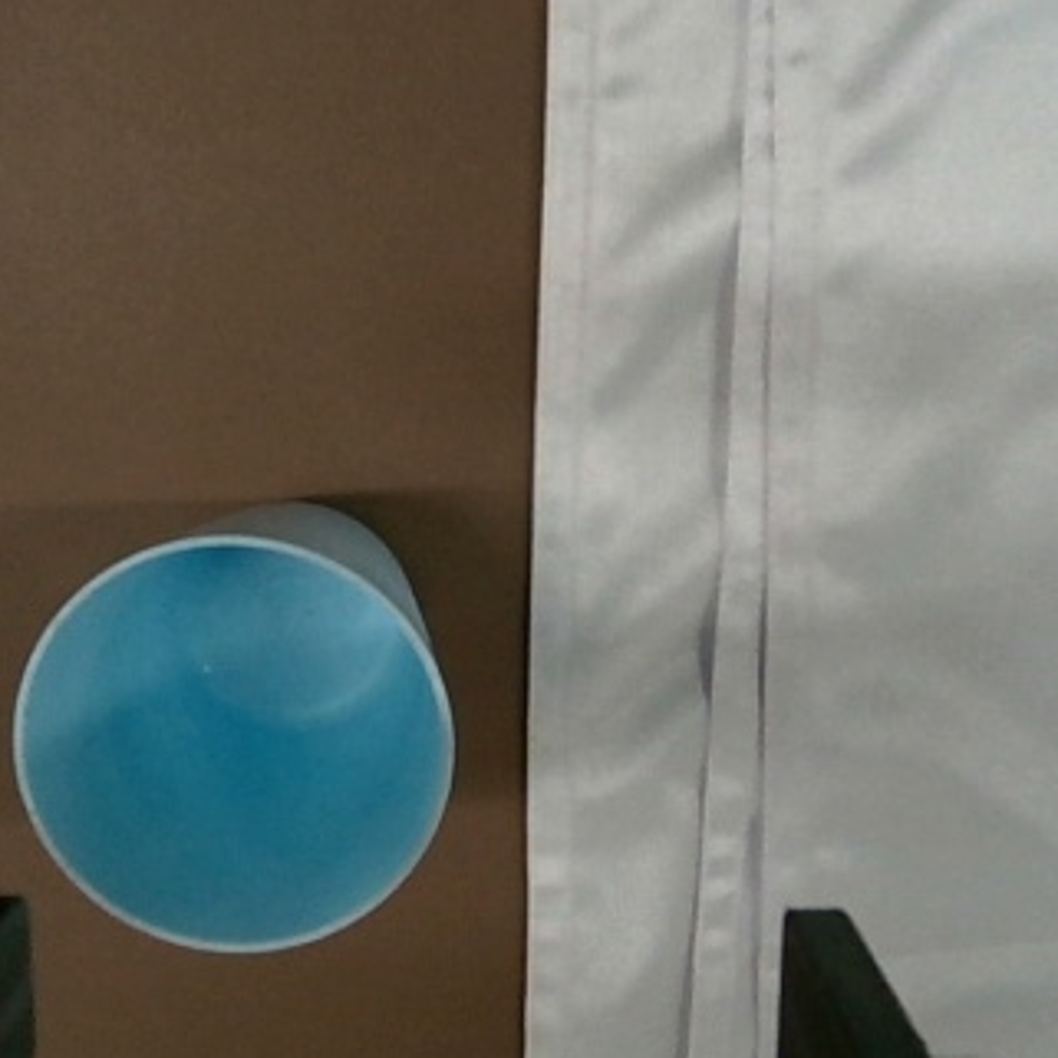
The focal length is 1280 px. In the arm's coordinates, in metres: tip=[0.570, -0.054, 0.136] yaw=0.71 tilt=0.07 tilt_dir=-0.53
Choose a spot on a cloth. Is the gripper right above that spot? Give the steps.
Cloth: at (1039, 351)
Going straight down, the gripper lands at: (423, 765)
Offset right in the picture ~ 0.142 m
Offset up in the picture ~ 0.070 m
Picture right, in the arm's axes = (cos(yaw), sin(yaw)) = (cos(0.71), sin(0.71)) = (0.758, 0.652)
Picture up, in the arm's axes = (-sin(yaw), cos(yaw)) = (-0.652, 0.758)
Move = offset right * picture right + offset up * picture up = 0.142 * (0.758, 0.652) + 0.070 * (-0.652, 0.758) = (0.062, 0.146) m
Goal = tip + move = (0.570, -0.054) + (0.062, 0.146) = (0.632, 0.092) m
Distance to move = sqrt(0.062**2 + 0.146**2) = 0.159 m
Lined up (within 0.02 m)? 0.159 >= 0.02, so no
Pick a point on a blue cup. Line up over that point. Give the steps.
Blue cup: at (232, 706)
Going straight down, the gripper lands at: (423, 765)
Offset right in the picture ~ -0.048 m
Offset up in the picture ~ -0.011 m, ignoring height (the point only appears above the landing spot because of the viewpoint)
Picture right, in the arm's axes = (cos(yaw), sin(yaw)) = (cos(0.71), sin(0.71)) = (0.758, 0.652)
Picture up, in the arm's axes = (-sin(yaw), cos(yaw)) = (-0.652, 0.758)
Move = offset right * picture right + offset up * picture up = -0.048 * (0.758, 0.652) + (-0.011) * (-0.652, 0.758) = (-0.029, -0.040) m
Goal = tip + move = (0.570, -0.054) + (-0.029, -0.040) = (0.541, -0.094) m
Distance to move = sqrt((-0.029)**2 + (-0.040)**2) = 0.049 m
Lined up before the move (within 0.02 m)? 0.049 >= 0.02, so no
